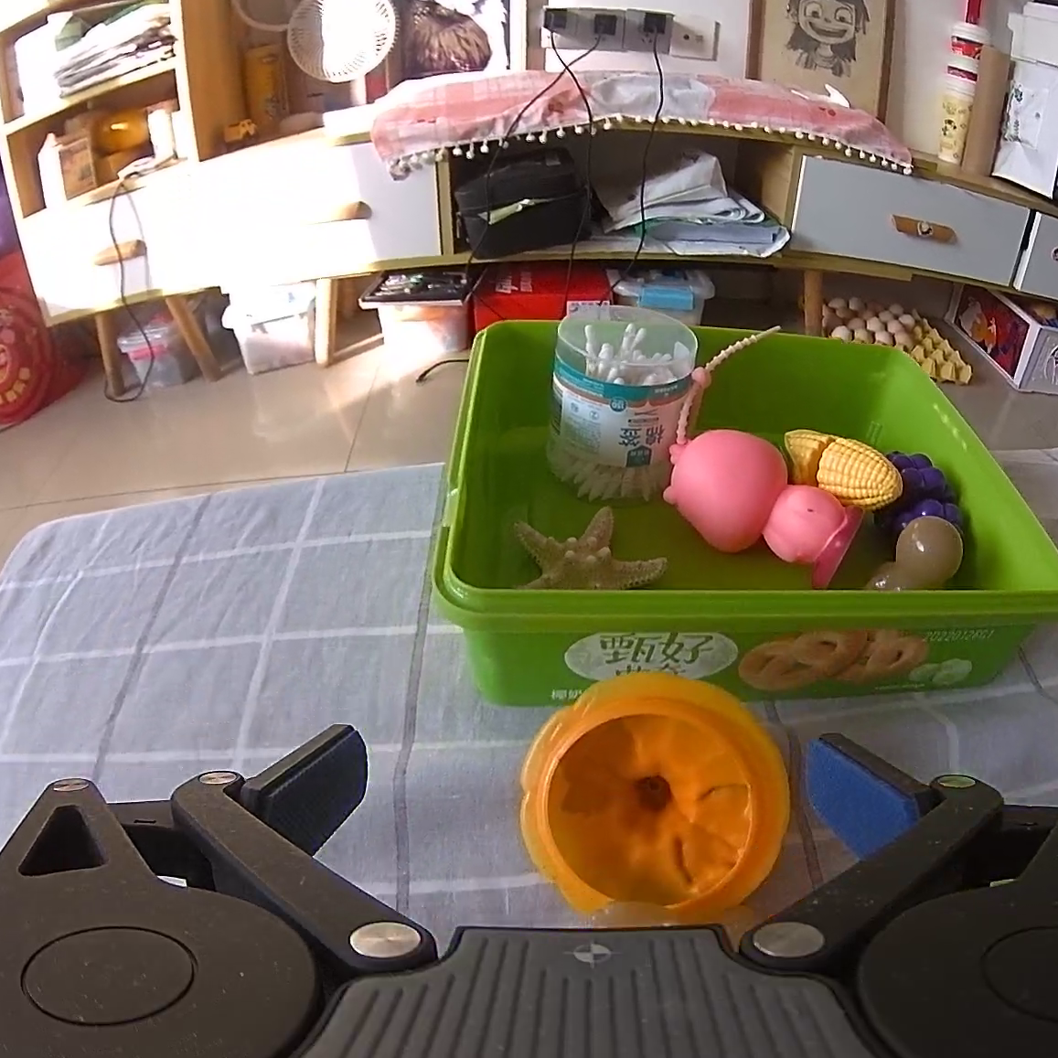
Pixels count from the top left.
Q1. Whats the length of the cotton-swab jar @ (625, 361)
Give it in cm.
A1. 9.7 centimetres.

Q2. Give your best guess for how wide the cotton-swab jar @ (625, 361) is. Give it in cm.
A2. 6.0 centimetres.

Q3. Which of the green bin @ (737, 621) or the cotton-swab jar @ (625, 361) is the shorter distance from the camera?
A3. The green bin.

